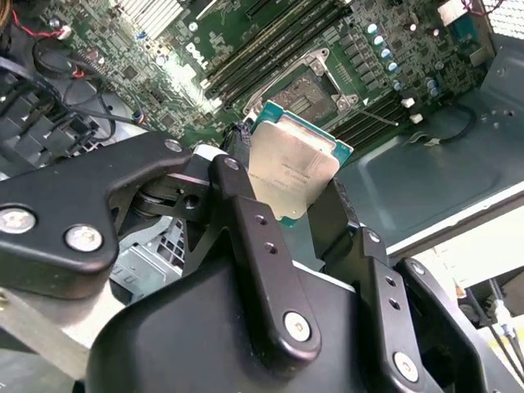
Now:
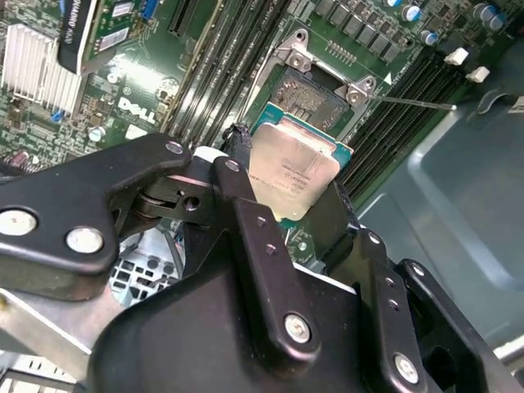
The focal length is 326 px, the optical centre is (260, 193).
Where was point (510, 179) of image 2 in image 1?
[413, 180]
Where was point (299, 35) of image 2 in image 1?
[323, 51]
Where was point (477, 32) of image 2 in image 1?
[423, 93]
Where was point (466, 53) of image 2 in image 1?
[413, 102]
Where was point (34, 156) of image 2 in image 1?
[102, 58]
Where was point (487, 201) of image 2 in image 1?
[397, 189]
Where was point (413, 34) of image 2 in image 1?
[388, 79]
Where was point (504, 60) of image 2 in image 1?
[432, 117]
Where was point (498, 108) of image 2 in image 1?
[420, 142]
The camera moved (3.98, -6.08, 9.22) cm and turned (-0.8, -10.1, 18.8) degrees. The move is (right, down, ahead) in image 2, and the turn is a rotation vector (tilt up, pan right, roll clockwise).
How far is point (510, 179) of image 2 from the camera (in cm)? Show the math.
In image 1: (413, 180)
Lens distortion: small
With the camera's turn undone = (413, 180) rotated by (0.8, 10.1, -18.8) degrees = (474, 110)
Shift in y = 110 − 179 = -69 px
Pixels from centre = 110 − 193 = -83 px
Depth = (focal length × move down − pixels from centre × move ahead) ÷ shift = (326 × (-6.08) − (-83) × 9.22) ÷ (-69) = (-1982.08 − (-765.26)) ÷ (-69) = -1216.82 ÷ (-69) = 17.6 cm
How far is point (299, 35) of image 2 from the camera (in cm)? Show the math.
In image 1: (323, 51)
Lens distortion: small
With the camera's turn undone = (323, 51) rotated by (0.8, 10.1, -18.8) degrees = (331, 17)
Shift in x = 331 − 299 = 32 px
Pixels from centre = 331 − 260 = 71 px
Depth = (focal length × move right − pixels from centre × move ahead) ÷ shift = (326 × 3.98 − 71 × 9.22) ÷ 32 = (1297.48 − 654.62) ÷ 32 = 642.86 ÷ 32 = 20.1 cm
